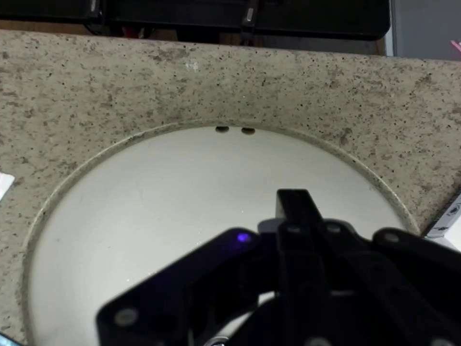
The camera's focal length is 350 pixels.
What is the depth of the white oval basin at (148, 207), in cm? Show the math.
Real span ≈ 37.4 cm
Opposite edges: (23, 272), (352, 156)
Span in pixels = sqrt((352 - 23)^2 + (272 - 156)^2) = 349 px
Depth = focal length * real span / span in pixels = 350 * 37.4 / 349 = 37.5 cm
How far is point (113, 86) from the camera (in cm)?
39.6
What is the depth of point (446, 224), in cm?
35.5
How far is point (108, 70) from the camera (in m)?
0.40
